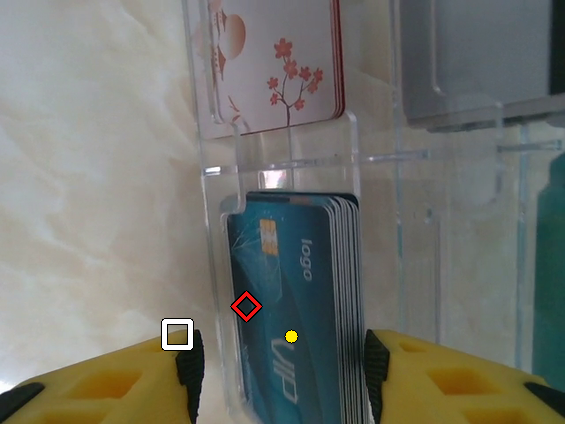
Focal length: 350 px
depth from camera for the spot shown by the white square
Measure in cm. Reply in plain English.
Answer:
Maybe 8.5 centimeters.
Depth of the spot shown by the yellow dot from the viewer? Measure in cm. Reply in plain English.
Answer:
The camera is 10.4 centimeters from the spot shown by the yellow dot.
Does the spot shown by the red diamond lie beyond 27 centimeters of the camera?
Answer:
no
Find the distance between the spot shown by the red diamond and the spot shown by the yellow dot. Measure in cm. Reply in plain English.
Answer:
That's roughly 2.2 centimeters.
